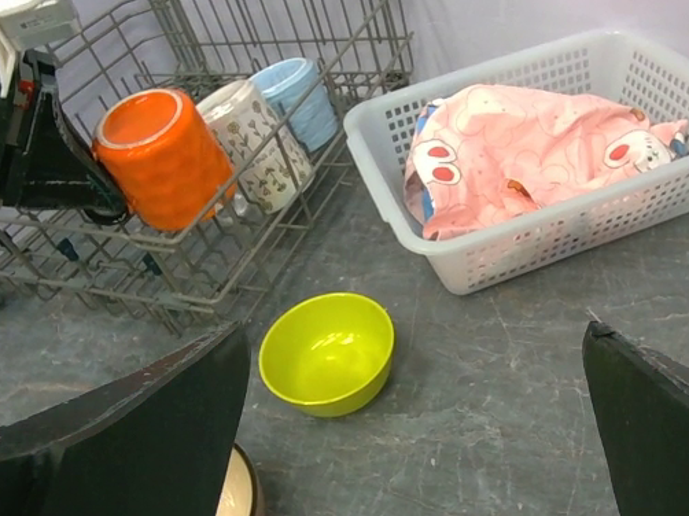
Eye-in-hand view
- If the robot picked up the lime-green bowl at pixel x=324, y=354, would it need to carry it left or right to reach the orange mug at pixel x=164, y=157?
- Left.
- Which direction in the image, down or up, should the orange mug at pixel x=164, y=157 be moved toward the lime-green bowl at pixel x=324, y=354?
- Down.
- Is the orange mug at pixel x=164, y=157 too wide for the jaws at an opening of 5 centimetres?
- Yes.
